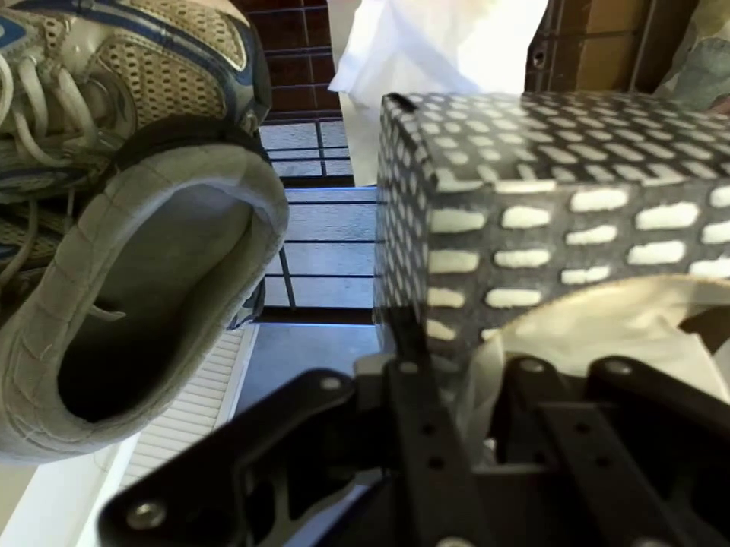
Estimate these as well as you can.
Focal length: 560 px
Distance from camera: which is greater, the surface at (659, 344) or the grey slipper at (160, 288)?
the grey slipper at (160, 288)
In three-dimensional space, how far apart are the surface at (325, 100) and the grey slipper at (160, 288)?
approximately 26 cm
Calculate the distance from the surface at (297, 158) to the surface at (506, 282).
approximately 42 cm
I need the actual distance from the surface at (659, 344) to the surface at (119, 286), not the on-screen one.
approximately 22 cm
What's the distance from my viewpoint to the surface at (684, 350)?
approximately 15 cm
